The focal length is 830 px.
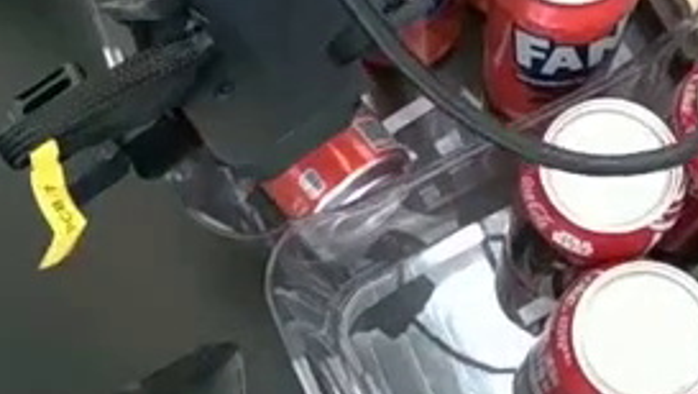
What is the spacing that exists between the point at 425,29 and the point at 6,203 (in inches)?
10.05

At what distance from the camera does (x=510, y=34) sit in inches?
14.68

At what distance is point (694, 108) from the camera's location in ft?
1.05

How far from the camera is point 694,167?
32.5 cm

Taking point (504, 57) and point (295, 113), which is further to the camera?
point (504, 57)

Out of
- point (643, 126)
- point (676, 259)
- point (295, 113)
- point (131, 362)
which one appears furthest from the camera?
point (131, 362)

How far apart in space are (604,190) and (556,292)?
0.10 meters

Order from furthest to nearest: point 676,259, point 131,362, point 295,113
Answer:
1. point 131,362
2. point 676,259
3. point 295,113

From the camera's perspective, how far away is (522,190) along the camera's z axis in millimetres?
333

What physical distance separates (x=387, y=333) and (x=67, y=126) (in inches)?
7.93

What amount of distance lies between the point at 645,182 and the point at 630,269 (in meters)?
0.04

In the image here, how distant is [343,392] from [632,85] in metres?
0.21

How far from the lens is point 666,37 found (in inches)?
14.62

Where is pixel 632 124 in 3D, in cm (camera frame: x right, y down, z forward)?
(11.1, -2.8, 31.8)

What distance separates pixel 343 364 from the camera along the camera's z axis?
0.43 m

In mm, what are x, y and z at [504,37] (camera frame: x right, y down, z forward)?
(72, -73, 380)

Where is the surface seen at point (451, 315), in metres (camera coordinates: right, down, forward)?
(0.054, 0.062, 0.430)

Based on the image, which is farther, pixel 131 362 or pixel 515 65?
pixel 131 362

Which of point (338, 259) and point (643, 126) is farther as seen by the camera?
point (338, 259)

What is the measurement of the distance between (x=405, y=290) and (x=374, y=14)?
0.782ft

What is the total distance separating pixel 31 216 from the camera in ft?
1.57

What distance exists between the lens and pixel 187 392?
0.09 meters

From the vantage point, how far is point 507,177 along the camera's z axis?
449 mm
